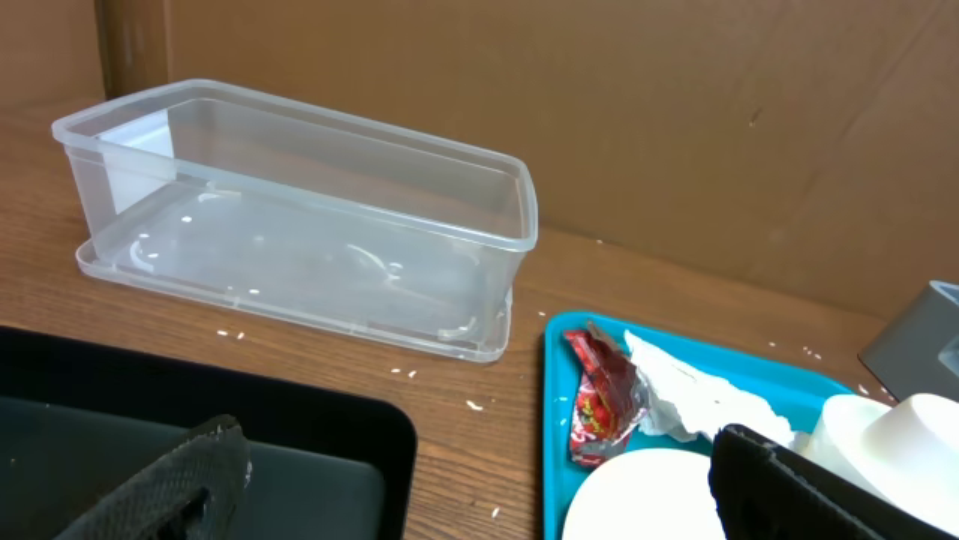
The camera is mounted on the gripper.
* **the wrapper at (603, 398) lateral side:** right
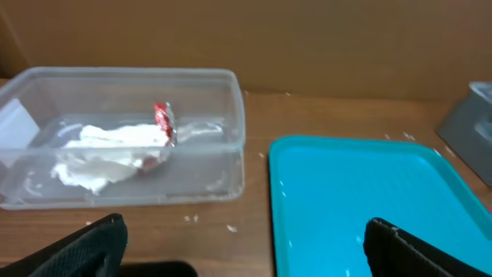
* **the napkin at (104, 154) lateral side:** left
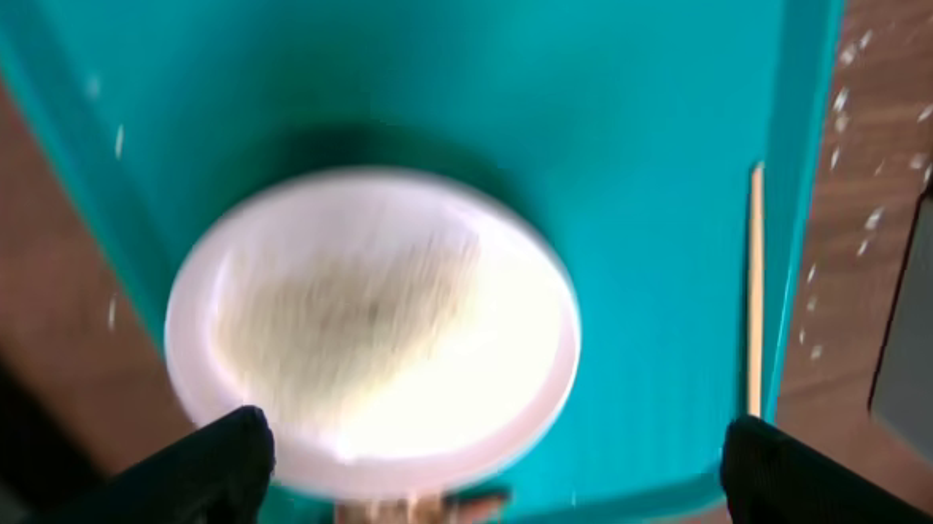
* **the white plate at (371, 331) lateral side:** left
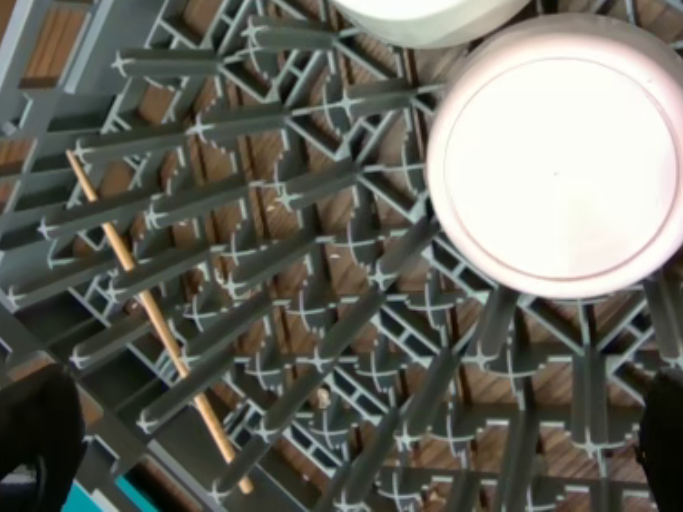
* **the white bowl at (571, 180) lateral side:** right
